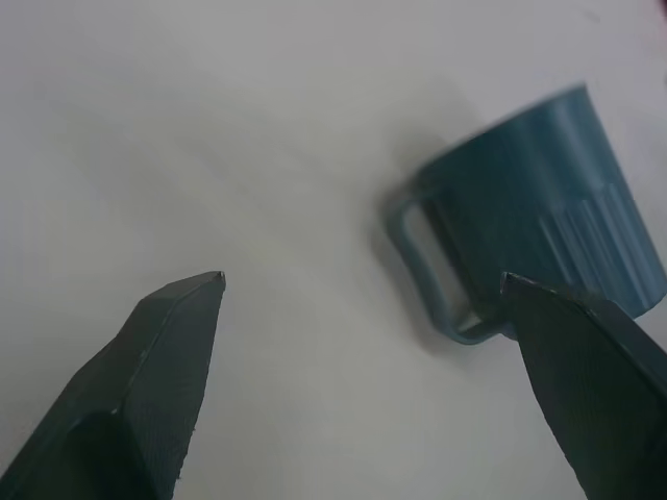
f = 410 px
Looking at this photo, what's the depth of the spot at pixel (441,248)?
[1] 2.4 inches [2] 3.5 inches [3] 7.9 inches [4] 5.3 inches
3
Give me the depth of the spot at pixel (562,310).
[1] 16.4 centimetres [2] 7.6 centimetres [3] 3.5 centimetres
2
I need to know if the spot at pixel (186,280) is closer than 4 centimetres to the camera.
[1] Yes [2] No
2
